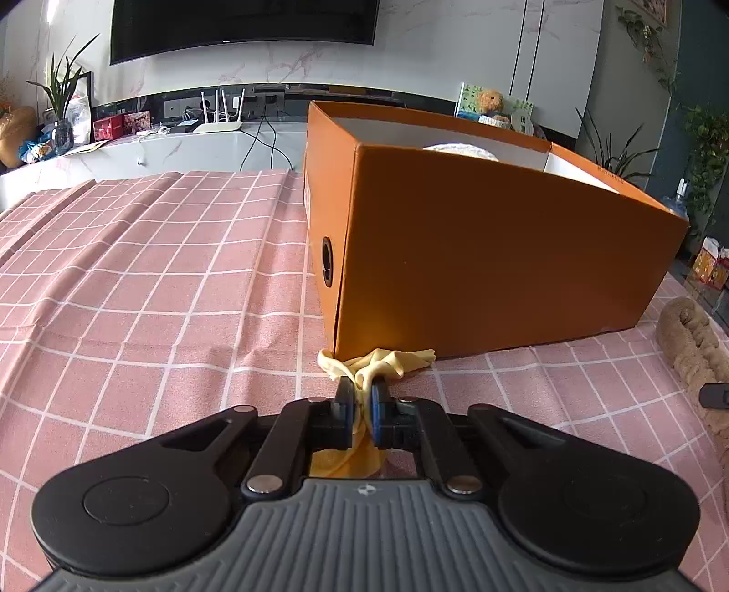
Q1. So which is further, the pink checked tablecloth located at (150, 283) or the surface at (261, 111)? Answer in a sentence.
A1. I think the surface at (261, 111).

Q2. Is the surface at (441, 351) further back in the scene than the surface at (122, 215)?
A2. No.

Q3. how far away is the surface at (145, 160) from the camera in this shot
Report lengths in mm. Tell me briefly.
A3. Approximately 1115 mm.

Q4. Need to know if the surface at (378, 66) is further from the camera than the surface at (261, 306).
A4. Yes.

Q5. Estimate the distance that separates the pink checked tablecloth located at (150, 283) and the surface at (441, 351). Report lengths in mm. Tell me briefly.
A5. About 212 mm.

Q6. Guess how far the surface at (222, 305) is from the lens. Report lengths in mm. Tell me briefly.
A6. About 210 mm.

